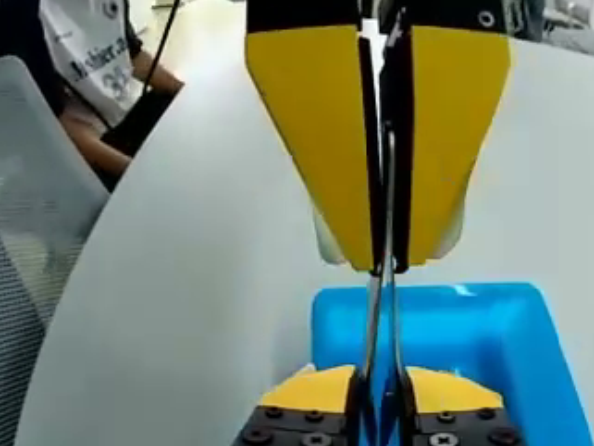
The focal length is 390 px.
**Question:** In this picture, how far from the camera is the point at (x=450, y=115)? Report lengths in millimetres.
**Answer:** about 65 mm

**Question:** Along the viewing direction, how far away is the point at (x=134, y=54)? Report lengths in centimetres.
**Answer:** about 81.3 cm

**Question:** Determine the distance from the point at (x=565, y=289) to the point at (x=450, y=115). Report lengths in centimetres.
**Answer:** about 24.9 cm

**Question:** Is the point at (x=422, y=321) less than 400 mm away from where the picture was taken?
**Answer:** yep

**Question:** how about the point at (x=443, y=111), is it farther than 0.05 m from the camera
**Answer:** yep

